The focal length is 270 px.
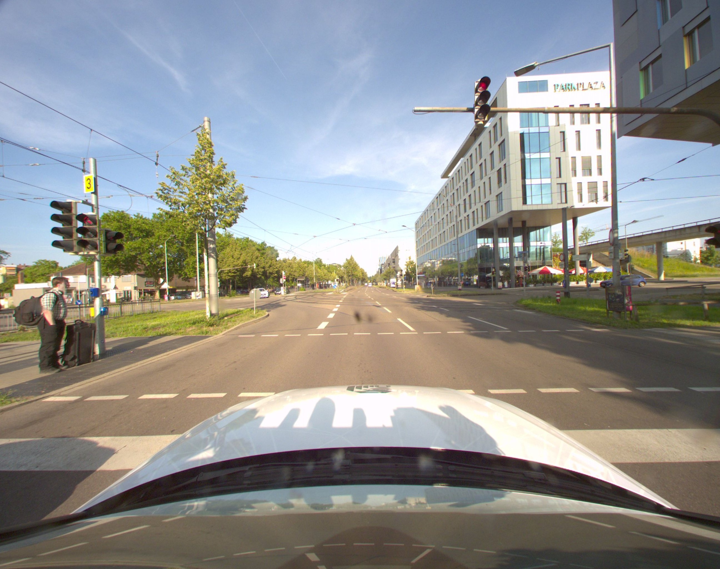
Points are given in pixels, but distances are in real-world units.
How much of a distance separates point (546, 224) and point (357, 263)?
44.5 metres

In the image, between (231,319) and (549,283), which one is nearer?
(231,319)

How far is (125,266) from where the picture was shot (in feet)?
154

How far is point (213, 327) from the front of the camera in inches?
371

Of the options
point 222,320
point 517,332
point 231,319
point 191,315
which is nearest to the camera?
point 517,332

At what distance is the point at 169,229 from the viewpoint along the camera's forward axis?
49921 mm

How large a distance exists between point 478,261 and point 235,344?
48119 mm

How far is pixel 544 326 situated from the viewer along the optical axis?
868cm

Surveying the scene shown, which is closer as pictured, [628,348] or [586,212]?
[628,348]

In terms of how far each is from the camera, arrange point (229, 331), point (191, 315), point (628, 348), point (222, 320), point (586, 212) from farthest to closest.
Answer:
point (586, 212) > point (191, 315) > point (222, 320) > point (229, 331) > point (628, 348)

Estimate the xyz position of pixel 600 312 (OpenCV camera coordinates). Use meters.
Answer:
(9.47, 1.17, 10.83)

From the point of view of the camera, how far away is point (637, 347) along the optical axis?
233 inches

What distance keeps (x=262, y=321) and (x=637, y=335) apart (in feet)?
39.9

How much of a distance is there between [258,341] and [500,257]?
4973 centimetres

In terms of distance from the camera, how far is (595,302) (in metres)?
15.0

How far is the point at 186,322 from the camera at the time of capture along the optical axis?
12.0m

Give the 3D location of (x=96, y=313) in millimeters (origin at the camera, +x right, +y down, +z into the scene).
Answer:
(-6208, 698, 6229)

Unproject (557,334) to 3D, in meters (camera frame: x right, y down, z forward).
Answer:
(5.32, 1.40, 7.47)

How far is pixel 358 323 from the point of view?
10210 millimetres

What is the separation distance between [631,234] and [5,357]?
205ft

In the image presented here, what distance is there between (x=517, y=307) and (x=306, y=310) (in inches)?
456

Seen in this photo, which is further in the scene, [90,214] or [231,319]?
[231,319]

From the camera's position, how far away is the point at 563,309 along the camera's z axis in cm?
1205
